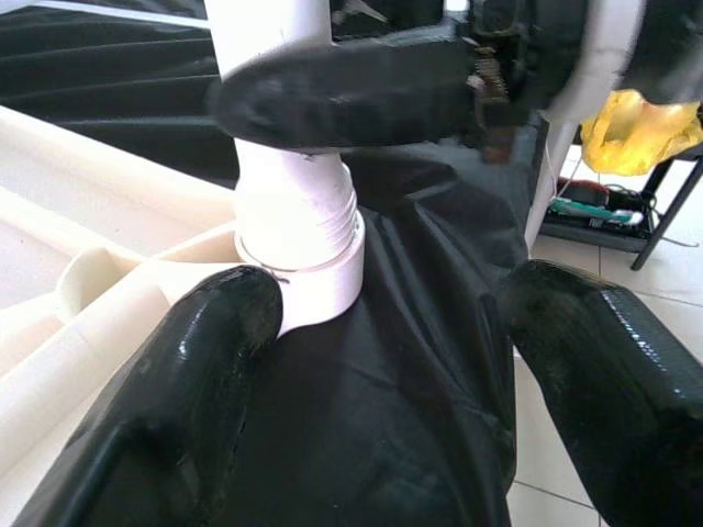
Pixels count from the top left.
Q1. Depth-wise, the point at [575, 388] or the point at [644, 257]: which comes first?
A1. the point at [575, 388]

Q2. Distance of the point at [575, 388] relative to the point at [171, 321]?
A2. roughly 0.066 metres

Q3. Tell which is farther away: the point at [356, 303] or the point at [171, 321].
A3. the point at [356, 303]

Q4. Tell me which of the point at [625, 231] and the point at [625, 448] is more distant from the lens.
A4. the point at [625, 231]

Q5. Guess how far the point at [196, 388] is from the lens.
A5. roughly 0.062 metres

